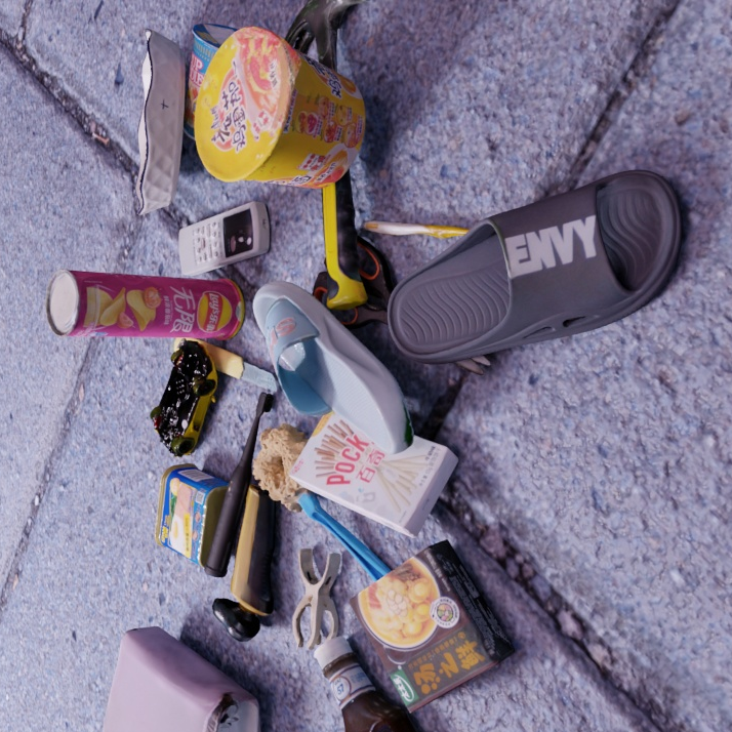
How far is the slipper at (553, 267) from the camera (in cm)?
74.7
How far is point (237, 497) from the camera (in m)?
1.024
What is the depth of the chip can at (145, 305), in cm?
101.8
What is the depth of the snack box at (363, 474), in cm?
88.6
